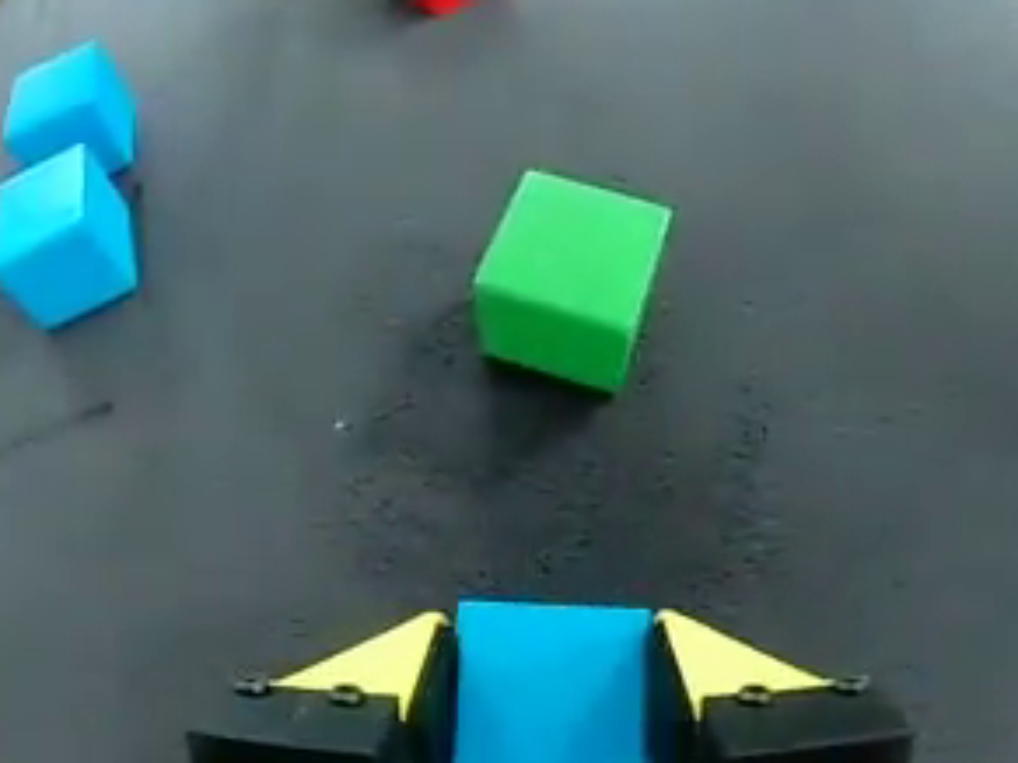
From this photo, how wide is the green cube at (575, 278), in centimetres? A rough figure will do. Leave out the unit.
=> 3
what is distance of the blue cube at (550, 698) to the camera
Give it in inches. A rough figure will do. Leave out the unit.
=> 4
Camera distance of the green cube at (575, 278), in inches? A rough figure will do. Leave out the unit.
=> 5
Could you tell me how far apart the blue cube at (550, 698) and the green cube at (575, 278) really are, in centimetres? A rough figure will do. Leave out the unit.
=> 7
